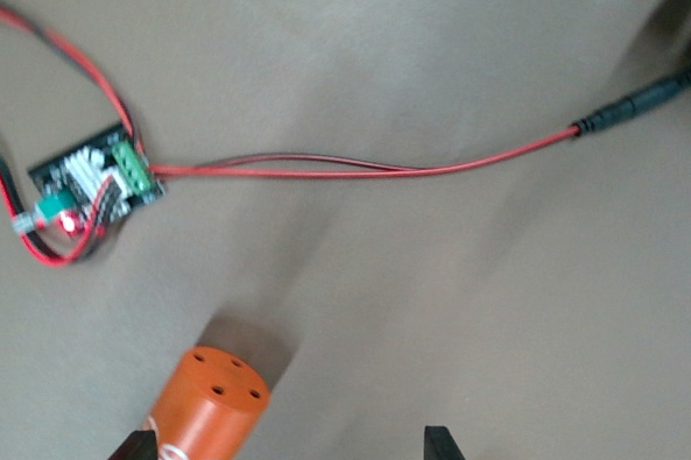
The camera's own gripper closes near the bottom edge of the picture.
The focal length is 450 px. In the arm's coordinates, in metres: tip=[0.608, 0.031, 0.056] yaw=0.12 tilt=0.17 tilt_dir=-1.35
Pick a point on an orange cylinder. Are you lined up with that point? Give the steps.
Orange cylinder: pixel (202, 432)
Where the gripper would land: (298, 357)
Offset right in the picture ≈ -0.040 m
Offset up in the picture ≈ -0.014 m
Picture right, in the arm's axes = (cos(yaw), sin(yaw)) = (cos(0.12), sin(0.12)) = (0.993, 0.120)
Picture up, in the arm's axes = (-sin(yaw), cos(yaw)) = (-0.120, 0.993)
Move = offset right × picture right + offset up × picture up = -0.040 × (0.993, 0.120) + (-0.014) × (-0.120, 0.993) = (-0.038, -0.019) m
Goal = tip + move = (0.608, 0.031) + (-0.038, -0.019) = (0.570, 0.012) m
Length of the move = √((-0.038)² + (-0.019)²) = 0.042 m
Lined up (within 0.02 m)? 0.042 ≥ 0.02, so no
